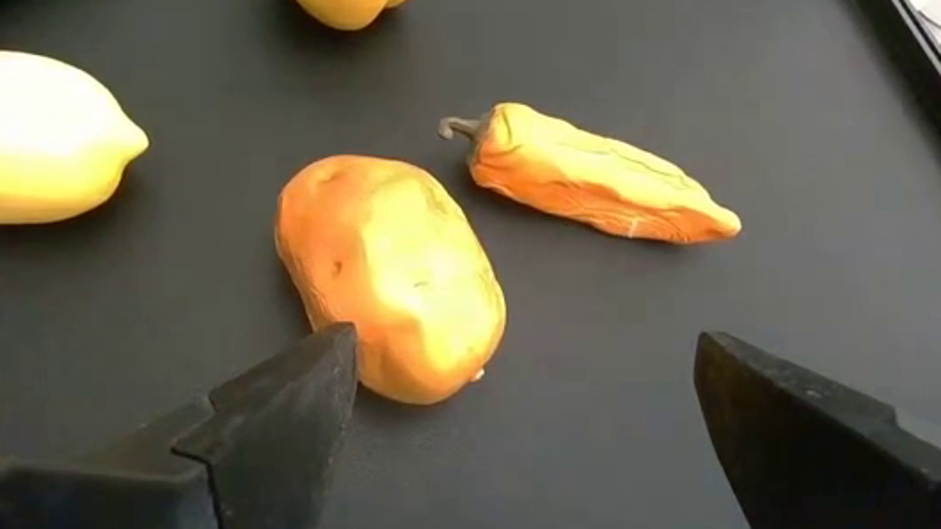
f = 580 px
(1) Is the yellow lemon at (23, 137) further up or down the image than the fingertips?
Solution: In the image, the yellow lemon at (23, 137) appears further up.
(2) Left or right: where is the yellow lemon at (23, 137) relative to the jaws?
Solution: left
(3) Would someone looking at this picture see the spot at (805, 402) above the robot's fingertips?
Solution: No.
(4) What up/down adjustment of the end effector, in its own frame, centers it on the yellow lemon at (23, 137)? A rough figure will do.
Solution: Nudge it 3 cm up.
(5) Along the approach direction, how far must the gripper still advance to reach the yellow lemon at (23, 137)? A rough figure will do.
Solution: The yellow lemon at (23, 137) is 7 cm ahead.
